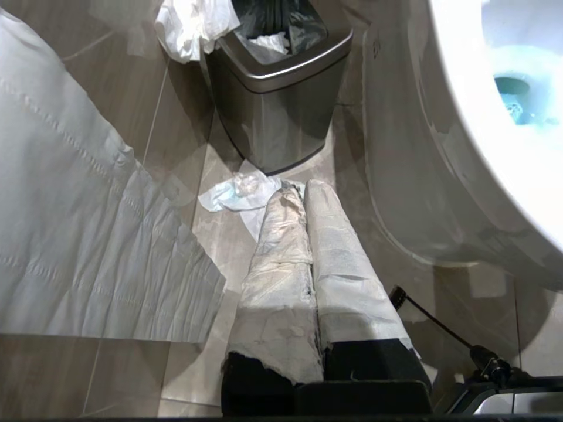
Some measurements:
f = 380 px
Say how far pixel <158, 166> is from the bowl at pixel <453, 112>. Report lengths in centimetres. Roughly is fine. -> 38 cm
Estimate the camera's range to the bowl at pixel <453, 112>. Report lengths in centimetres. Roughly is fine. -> 35 cm
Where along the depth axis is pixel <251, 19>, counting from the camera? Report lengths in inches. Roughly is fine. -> 25 in
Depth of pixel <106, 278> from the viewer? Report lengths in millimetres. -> 204 mm
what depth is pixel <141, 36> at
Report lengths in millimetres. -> 439 mm
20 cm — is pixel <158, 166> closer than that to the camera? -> no
